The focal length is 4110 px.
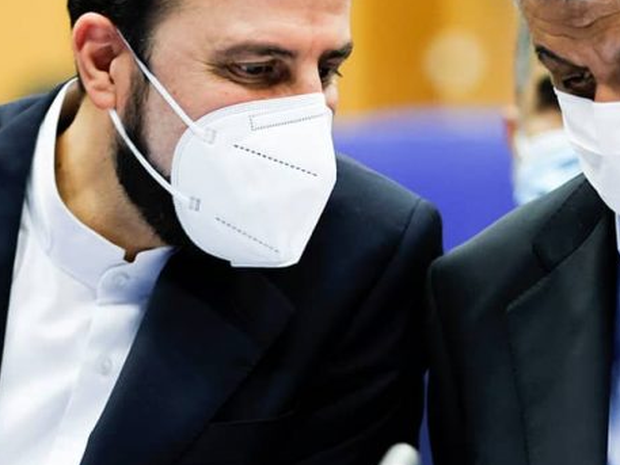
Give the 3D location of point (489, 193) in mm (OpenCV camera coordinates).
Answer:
(319, -70, 7318)

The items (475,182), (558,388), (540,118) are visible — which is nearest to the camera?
(558,388)

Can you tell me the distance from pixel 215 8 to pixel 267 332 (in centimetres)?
40

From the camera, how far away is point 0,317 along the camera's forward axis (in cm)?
501

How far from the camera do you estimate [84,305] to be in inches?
201

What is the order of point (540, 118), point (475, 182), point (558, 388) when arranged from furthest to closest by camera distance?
point (475, 182)
point (540, 118)
point (558, 388)

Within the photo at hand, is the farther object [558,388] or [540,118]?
[540,118]

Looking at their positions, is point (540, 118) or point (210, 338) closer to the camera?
point (210, 338)

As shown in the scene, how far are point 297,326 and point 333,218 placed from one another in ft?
0.62

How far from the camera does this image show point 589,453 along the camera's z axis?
14.8ft

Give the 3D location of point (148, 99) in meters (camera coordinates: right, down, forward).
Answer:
(-0.20, -0.16, 5.08)

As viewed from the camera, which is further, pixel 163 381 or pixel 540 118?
pixel 540 118

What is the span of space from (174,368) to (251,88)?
35 cm

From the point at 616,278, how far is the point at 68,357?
70 centimetres

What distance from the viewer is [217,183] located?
193 inches

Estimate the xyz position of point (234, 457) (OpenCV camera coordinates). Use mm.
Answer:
(-91, 269, 4902)

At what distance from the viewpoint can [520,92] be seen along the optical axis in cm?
606

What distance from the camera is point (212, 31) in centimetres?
495

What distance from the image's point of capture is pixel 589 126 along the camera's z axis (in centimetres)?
459

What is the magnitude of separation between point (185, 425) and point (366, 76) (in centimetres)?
1162

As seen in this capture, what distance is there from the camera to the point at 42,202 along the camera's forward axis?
5182 millimetres

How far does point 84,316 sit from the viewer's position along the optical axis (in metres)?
5.09

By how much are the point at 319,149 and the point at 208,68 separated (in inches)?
6.8
